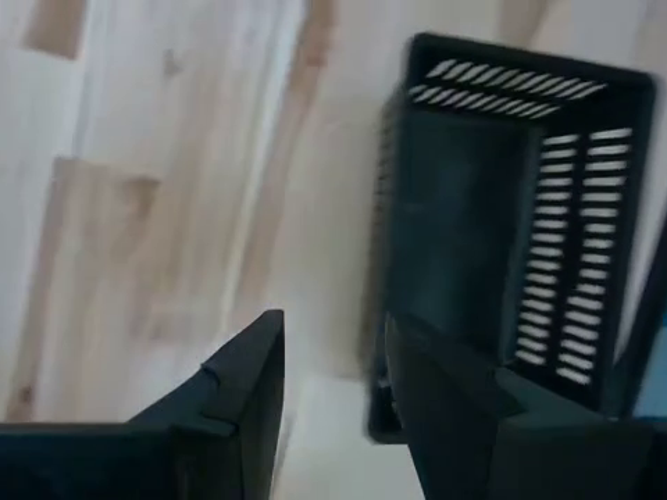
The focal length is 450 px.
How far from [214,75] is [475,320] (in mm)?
179

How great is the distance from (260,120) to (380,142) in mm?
59

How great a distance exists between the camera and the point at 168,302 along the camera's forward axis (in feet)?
0.676

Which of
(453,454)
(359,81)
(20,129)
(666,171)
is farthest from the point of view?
(666,171)

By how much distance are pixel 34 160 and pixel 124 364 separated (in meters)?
0.100

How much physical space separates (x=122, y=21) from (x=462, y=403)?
0.199m

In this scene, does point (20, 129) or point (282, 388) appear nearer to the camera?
point (282, 388)

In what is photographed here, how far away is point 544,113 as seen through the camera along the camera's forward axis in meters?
0.221

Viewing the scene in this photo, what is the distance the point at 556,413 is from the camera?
0.063 meters

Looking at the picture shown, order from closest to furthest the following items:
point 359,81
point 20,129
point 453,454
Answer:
point 453,454 < point 20,129 < point 359,81

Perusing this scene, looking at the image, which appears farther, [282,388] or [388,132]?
[388,132]

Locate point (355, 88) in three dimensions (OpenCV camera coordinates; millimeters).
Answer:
(10, -77, 215)

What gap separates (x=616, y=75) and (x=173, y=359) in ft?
0.731

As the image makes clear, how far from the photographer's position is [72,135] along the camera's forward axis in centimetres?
18.5

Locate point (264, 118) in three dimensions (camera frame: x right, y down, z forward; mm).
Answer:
(-32, -61, 206)

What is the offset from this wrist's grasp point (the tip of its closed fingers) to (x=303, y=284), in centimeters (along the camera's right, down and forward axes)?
(-1.7, -0.3, 11.3)

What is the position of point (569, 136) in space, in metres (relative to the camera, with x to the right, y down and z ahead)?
(0.112, -0.054, 0.223)

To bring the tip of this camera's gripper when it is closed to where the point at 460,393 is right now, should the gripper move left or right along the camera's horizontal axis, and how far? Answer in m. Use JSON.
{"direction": "right", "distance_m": 0.018}

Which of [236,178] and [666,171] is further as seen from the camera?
[666,171]

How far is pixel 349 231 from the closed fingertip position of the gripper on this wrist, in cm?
11.8

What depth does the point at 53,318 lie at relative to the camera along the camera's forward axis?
0.632 ft

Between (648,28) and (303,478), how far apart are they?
0.301 metres

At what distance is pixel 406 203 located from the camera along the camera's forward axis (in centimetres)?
22.7

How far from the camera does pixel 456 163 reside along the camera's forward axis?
0.231 meters

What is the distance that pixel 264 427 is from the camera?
0.072 m

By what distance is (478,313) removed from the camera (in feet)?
0.805

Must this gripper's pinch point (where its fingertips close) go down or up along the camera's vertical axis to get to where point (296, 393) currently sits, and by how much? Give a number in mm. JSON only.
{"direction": "down", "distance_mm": 54}
